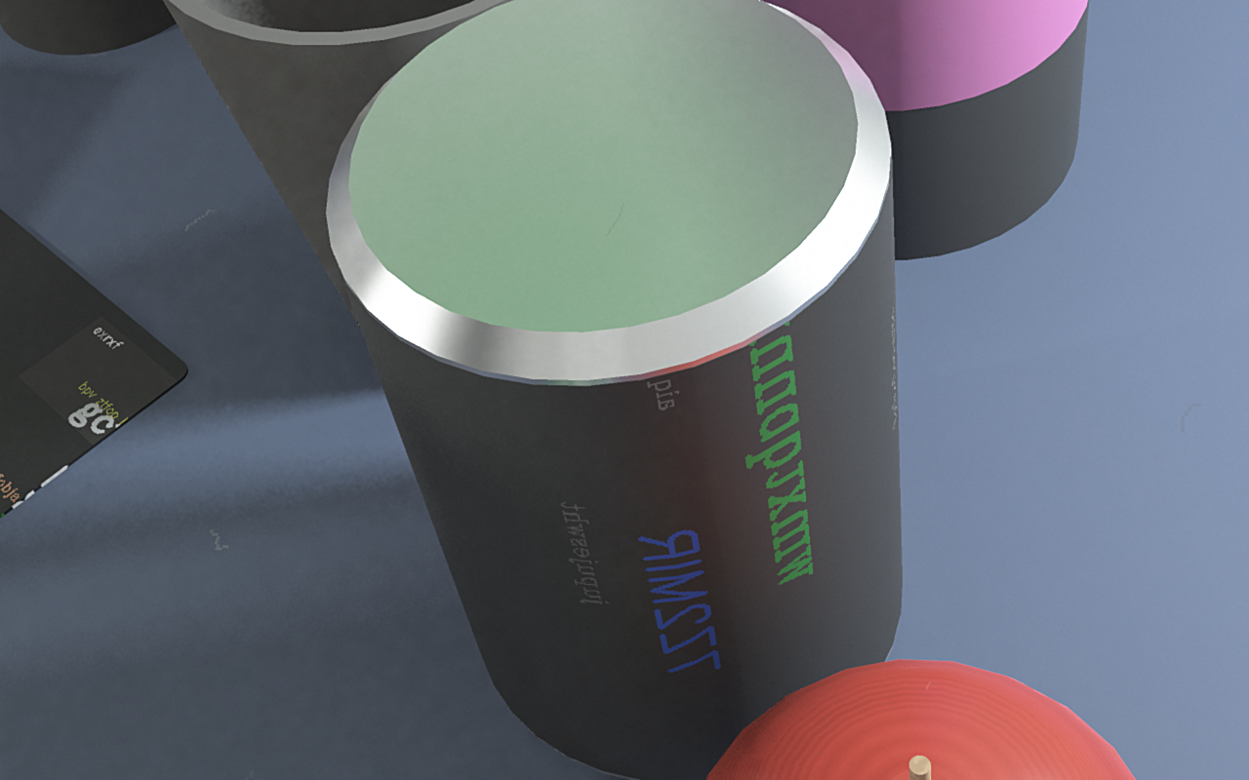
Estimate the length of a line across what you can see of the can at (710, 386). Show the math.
True size ≈ 7.1 cm
Opposite edges: (385, 395), (896, 382)
Size in pixels = √((896 - 385)² + (395 - 382)²) = 511 px
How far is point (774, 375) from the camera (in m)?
0.220
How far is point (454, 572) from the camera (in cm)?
27.7
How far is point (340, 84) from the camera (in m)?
0.283
